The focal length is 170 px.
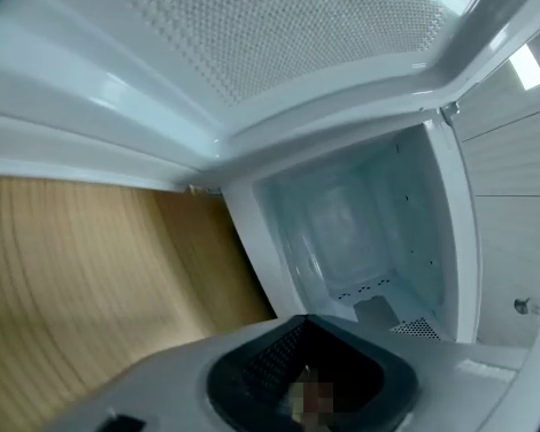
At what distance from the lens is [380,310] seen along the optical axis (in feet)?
0.837

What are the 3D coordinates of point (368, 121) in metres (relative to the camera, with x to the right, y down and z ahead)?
(0.067, -0.069, 0.104)

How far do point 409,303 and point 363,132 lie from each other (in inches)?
12.03

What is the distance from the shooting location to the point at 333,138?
12.0 cm

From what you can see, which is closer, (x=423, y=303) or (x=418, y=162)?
(x=418, y=162)

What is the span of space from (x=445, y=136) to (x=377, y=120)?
0.249 ft

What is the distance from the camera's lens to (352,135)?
11.8 centimetres

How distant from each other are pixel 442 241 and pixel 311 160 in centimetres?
17.3

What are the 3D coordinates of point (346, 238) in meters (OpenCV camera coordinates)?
(0.163, 0.047, 0.346)

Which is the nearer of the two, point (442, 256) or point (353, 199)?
point (442, 256)

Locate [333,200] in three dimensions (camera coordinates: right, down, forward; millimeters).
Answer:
(129, -34, 339)

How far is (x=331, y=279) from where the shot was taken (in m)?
0.364

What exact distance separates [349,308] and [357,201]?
0.225m

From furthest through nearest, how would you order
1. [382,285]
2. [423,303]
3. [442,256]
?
[382,285]
[423,303]
[442,256]

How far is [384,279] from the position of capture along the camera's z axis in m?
0.318

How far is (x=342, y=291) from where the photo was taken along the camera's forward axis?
1.149 feet

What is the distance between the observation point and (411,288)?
25.0cm

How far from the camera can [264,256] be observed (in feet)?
0.500

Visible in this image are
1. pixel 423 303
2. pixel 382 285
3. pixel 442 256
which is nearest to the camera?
pixel 442 256

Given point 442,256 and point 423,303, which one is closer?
point 442,256

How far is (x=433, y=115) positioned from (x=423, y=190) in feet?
0.272

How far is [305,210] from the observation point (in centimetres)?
35.3

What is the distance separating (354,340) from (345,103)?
12.5 centimetres
